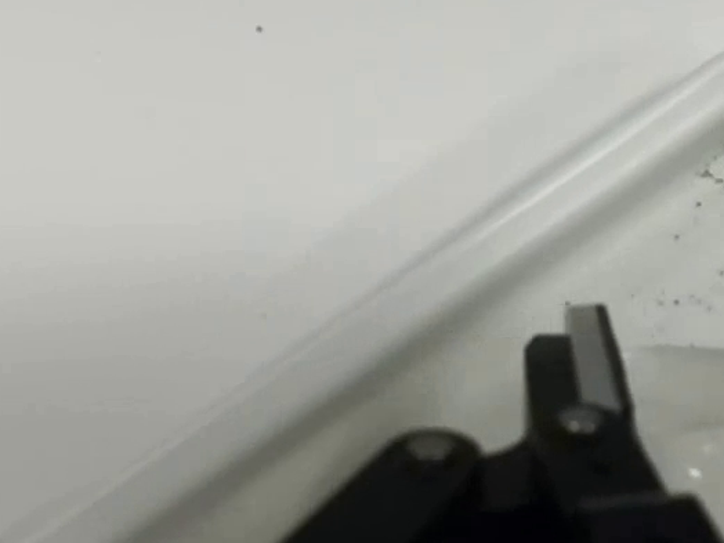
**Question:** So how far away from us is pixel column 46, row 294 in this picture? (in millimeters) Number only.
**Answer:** 249

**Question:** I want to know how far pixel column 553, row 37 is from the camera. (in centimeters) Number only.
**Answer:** 25.3

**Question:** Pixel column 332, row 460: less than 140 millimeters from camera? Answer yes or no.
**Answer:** no

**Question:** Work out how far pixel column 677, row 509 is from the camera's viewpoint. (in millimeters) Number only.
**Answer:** 99

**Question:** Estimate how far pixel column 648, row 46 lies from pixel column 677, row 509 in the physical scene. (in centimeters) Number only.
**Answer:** 17.7

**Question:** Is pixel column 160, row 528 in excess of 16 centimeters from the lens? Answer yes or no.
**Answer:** yes

